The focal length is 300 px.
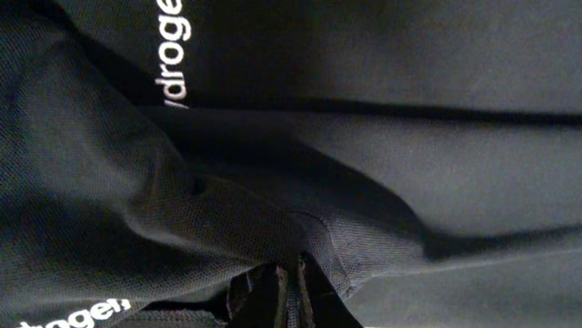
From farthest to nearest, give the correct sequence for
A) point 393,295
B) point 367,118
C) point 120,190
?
point 393,295 → point 367,118 → point 120,190

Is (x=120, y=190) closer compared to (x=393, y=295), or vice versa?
(x=120, y=190)

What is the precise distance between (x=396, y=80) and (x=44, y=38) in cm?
12.7

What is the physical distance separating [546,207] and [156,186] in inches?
6.57

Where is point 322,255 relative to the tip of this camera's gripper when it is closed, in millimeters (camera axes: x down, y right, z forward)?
(0, 12, 14)

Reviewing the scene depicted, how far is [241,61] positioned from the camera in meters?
0.110

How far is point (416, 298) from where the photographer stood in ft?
0.502

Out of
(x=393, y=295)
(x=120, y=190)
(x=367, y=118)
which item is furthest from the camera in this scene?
(x=393, y=295)

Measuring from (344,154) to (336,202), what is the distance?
0.020 meters

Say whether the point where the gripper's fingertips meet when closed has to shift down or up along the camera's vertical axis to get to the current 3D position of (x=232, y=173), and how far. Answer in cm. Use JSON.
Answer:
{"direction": "up", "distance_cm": 3.0}

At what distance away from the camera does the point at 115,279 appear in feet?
0.305

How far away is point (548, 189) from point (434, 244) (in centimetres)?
5.7

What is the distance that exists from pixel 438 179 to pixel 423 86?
41mm

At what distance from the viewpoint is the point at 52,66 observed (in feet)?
0.320

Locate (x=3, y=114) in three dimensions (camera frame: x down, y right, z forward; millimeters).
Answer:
(-17, -99, 100)

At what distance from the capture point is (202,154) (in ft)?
0.379

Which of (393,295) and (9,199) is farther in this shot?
(393,295)

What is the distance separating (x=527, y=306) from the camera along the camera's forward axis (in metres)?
0.158

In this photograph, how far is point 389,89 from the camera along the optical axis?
0.118 meters

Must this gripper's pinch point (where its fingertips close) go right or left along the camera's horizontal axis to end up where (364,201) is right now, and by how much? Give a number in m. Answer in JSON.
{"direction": "right", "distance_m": 0.031}

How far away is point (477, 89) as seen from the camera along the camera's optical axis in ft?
0.393

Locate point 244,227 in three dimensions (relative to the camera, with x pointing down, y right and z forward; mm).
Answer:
(20, -16, 96)

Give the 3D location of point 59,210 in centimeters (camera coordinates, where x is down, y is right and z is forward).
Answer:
(1.6, -8.1, 10.1)

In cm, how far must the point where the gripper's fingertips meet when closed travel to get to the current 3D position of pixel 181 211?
3.9

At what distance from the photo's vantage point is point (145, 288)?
0.094 metres

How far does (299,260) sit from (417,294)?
97 millimetres
